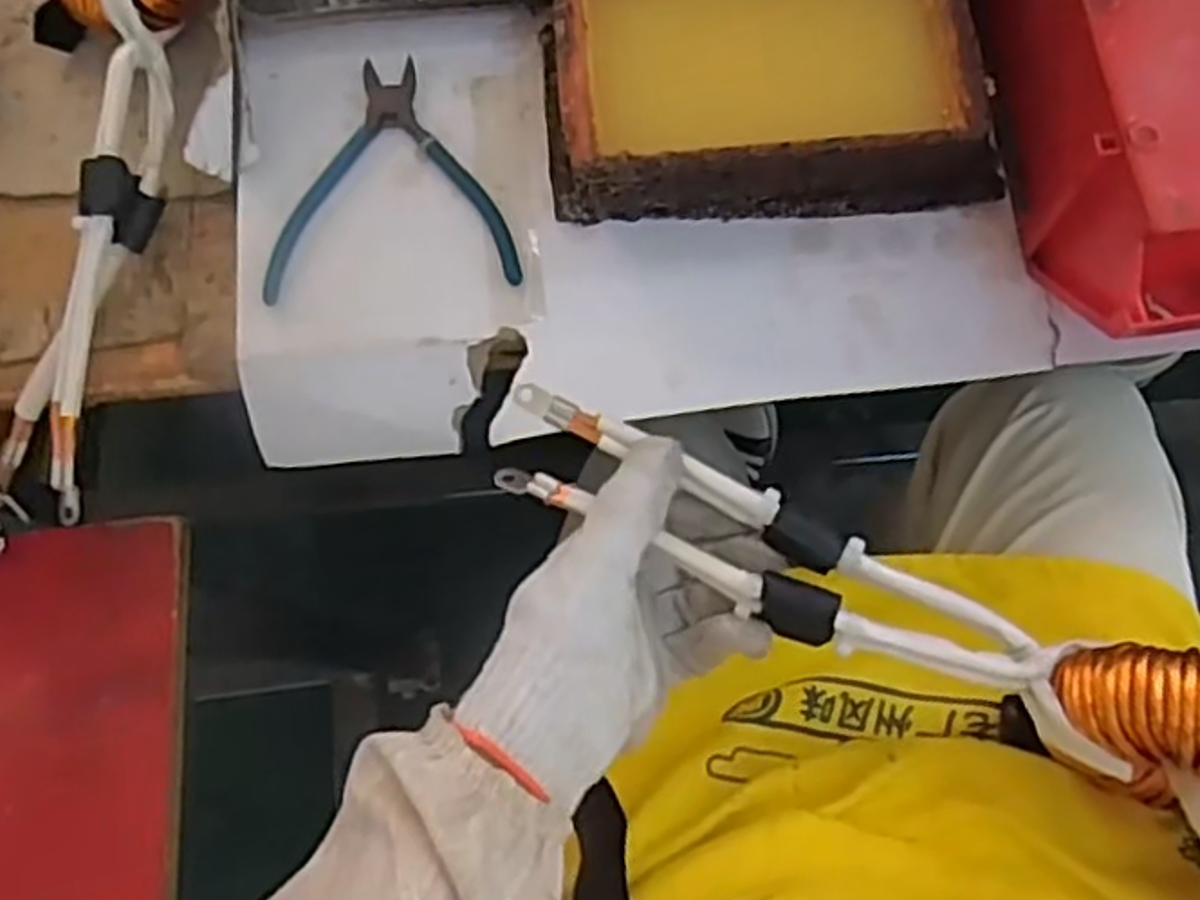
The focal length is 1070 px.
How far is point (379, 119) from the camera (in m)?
0.559
